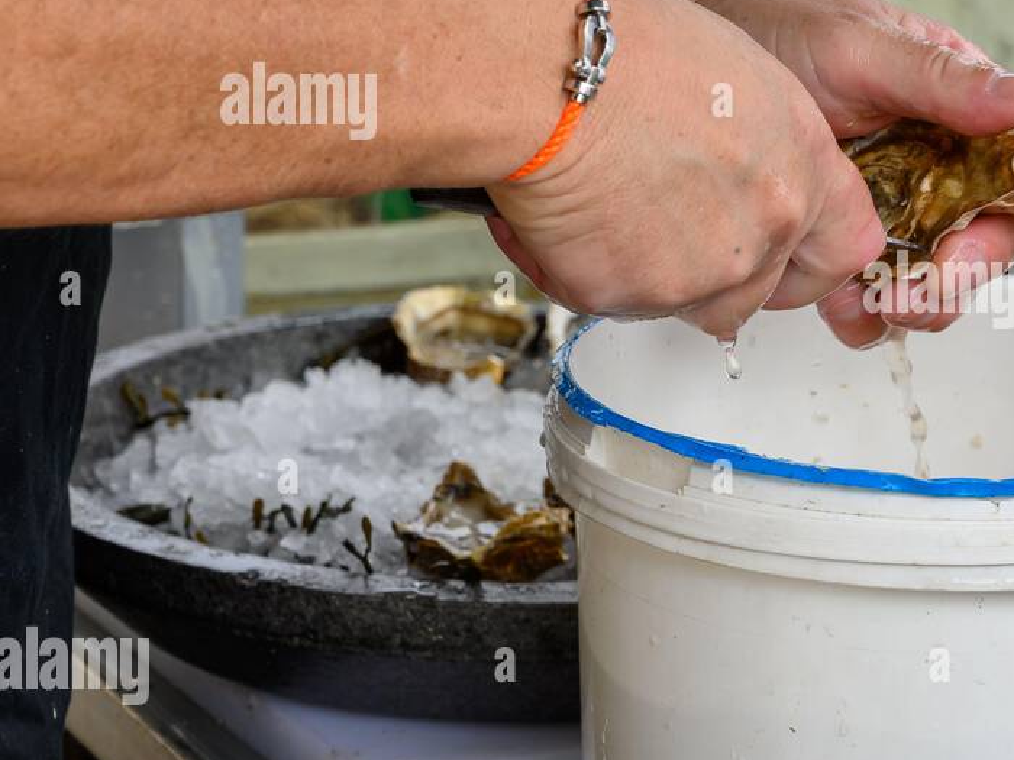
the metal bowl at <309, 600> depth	125.4 centimetres.
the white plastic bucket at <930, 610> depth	102.5 centimetres.
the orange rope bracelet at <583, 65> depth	100.2 centimetres.
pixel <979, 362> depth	123.5 centimetres.
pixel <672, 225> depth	103.2 centimetres.
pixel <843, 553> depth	101.7 centimetres.
